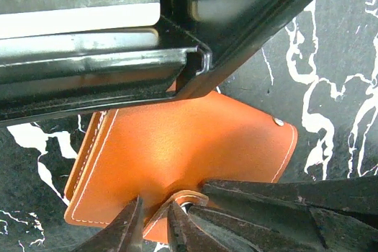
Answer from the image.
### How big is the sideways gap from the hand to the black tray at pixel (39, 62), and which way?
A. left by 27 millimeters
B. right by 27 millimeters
A. left by 27 millimeters

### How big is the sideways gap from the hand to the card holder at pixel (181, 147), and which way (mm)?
right by 13 millimeters

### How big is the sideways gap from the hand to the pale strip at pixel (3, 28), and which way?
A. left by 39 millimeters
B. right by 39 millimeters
A. left by 39 millimeters

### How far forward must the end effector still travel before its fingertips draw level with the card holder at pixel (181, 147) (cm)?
1.5 centimeters

